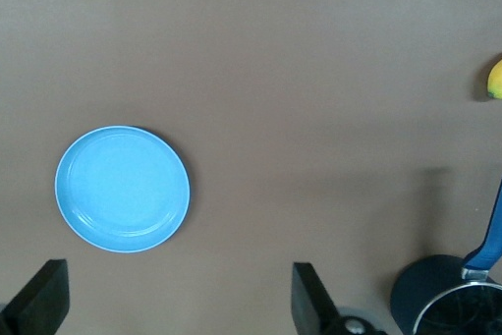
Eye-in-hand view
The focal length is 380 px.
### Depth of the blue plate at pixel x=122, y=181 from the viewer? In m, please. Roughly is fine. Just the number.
0.58

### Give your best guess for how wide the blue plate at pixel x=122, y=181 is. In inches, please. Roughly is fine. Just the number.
8

